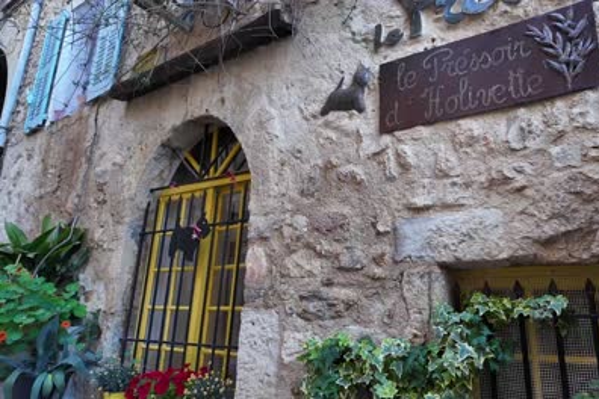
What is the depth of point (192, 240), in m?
2.666
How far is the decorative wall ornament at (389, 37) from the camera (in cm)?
210.4
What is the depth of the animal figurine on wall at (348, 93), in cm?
212.3
